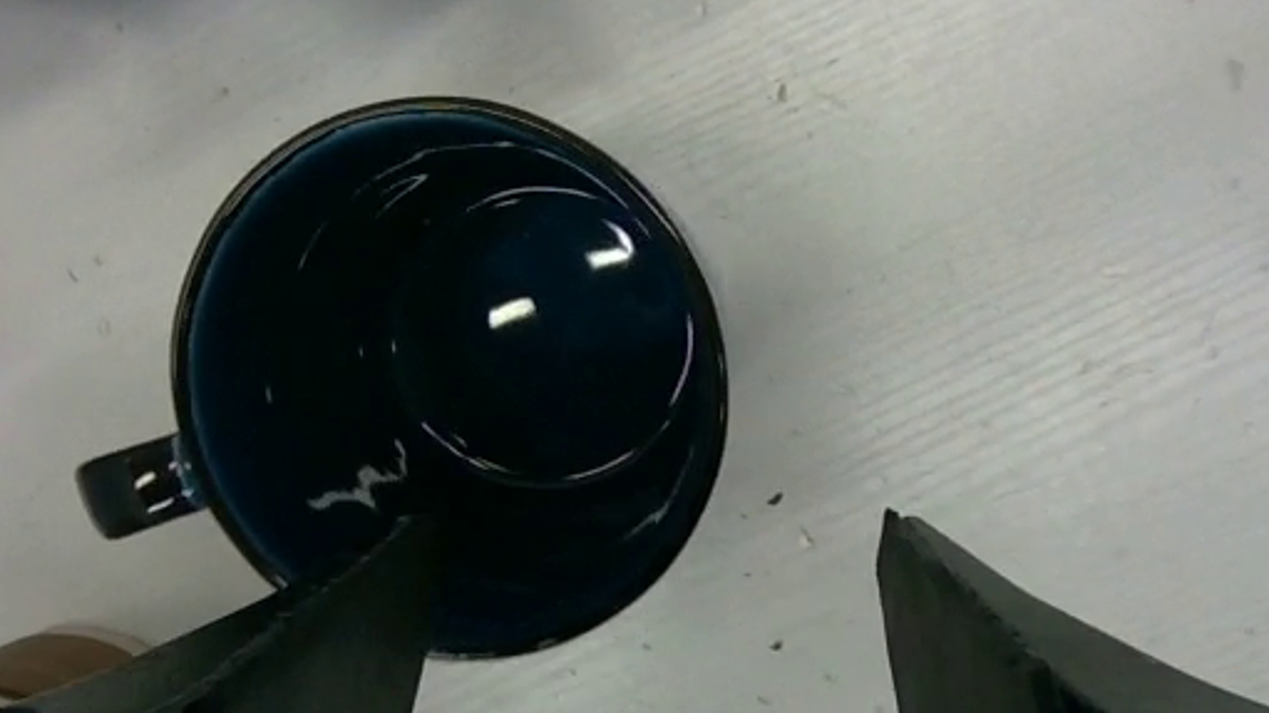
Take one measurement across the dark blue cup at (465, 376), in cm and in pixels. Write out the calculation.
True span ≈ 8.5 cm
Edge pixels: (188, 279), (720, 466)
Span in the image = √((720 − 188)² + (466 − 279)²) = 564 px
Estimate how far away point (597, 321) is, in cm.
21.5
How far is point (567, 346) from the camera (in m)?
0.217
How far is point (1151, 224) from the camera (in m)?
0.221
